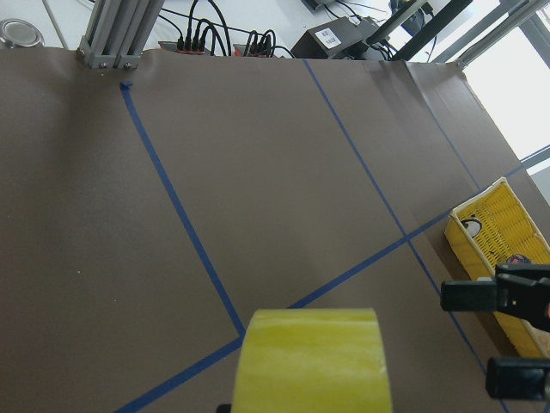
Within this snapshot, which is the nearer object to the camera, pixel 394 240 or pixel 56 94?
pixel 56 94

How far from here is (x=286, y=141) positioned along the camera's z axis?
0.642 meters

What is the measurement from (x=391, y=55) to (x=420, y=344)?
0.804 m

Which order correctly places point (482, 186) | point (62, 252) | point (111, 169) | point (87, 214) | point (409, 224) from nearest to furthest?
point (62, 252) < point (87, 214) < point (111, 169) < point (409, 224) < point (482, 186)

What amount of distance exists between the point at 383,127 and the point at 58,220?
66.2 centimetres

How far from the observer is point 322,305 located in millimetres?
535

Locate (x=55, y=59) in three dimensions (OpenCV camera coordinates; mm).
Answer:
(-257, -173, 465)

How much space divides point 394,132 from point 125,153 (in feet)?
1.958

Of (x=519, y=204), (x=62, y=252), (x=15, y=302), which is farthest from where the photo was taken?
(x=519, y=204)

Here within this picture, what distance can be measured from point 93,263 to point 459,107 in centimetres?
109.9

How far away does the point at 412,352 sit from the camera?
59.6cm

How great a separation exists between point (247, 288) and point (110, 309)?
0.518 feet

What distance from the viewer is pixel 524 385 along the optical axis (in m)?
0.241

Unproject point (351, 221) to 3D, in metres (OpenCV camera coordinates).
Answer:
(0.125, 0.022, 0.650)

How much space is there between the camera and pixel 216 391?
0.405m

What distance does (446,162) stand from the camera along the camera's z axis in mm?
949

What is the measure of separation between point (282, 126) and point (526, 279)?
0.448 meters

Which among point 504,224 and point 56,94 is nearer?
point 56,94

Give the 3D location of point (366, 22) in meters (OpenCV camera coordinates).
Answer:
(0.269, -0.544, 1.171)

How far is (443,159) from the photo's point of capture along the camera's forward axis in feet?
3.107

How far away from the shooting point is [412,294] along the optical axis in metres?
0.656

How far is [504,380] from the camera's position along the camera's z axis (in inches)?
9.59
